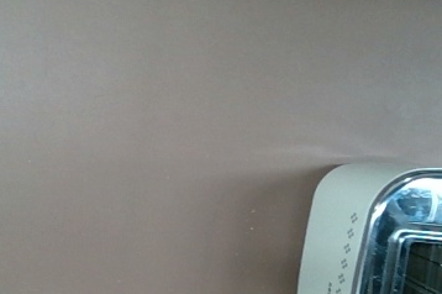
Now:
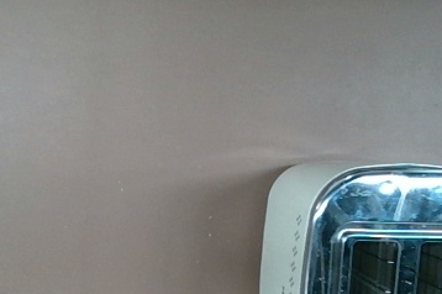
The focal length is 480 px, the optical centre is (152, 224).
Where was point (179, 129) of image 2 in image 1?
[229, 121]
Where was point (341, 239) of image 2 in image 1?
[398, 239]
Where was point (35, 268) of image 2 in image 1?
[75, 250]
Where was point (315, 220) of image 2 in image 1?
[374, 219]
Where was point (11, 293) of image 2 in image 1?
[50, 273]
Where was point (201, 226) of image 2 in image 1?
[244, 219]
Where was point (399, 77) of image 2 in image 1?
out of view
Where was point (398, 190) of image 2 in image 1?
out of view
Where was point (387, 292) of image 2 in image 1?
out of view
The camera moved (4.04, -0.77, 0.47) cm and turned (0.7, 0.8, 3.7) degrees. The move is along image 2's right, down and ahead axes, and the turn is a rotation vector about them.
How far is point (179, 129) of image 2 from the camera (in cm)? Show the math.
Match in image 1: (229, 121)
Lens distortion: small
Corrected for the turn = (229, 121) rotated by (-0.7, -0.8, -3.7) degrees = (215, 123)
Disparity in x = 215 − 179 = 36 px
Pixels from centre = 215 − 152 = 63 px
Depth = (focal length × move right − pixels from centre × move ahead) / disparity = (480 × 4.04 − 63 × 0.47) / 36 = (1939.2 − 29.61) / 36 = 1909.59 / 36 = 53.0 cm
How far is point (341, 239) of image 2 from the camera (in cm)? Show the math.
Match in image 1: (398, 239)
Lens distortion: small
Corrected for the turn = (398, 239) rotated by (-0.7, -0.8, -3.7) degrees = (390, 229)
Disparity in x = 390 − 341 = 49 px
Pixels from centre = 390 − 152 = 238 px
Depth = (focal length × move right − pixels from centre × move ahead) / disparity = (480 × 4.04 − 238 × 0.47) / 49 = (1939.2 − 111.86) / 49 = 1827.34 / 49 = 37.3 cm
